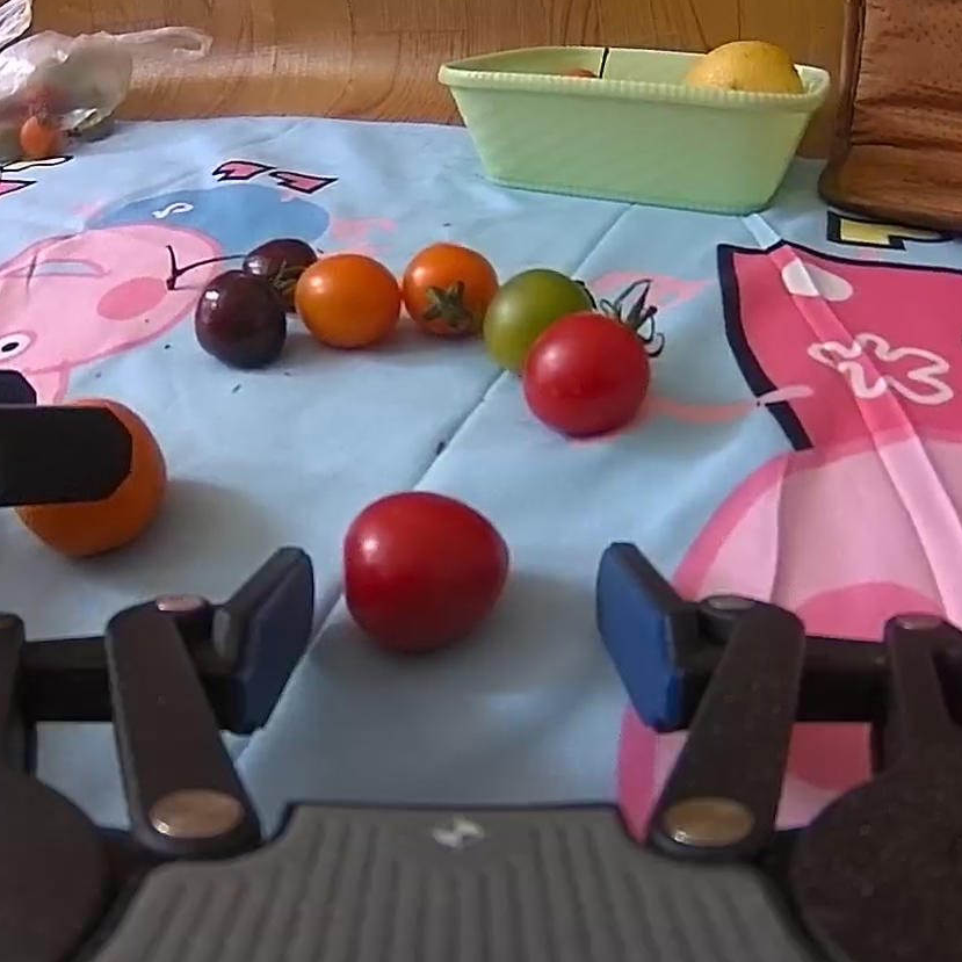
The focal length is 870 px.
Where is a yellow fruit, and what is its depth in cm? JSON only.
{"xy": [739, 64], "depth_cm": 39.3}
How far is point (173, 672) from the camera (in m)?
0.08
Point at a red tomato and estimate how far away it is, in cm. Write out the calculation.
Pixel: (424, 562)
Endpoints: (344, 572), (507, 572)
Apparent span = 507 - 344 = 163 px
Real span: about 2.8 cm
Distance = focal length * real span / apparent span = 870 * 2.8 / 163 = 14.9 cm
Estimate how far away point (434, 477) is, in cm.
20.1
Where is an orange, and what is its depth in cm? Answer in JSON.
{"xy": [81, 530], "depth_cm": 17.4}
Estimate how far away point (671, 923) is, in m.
0.04
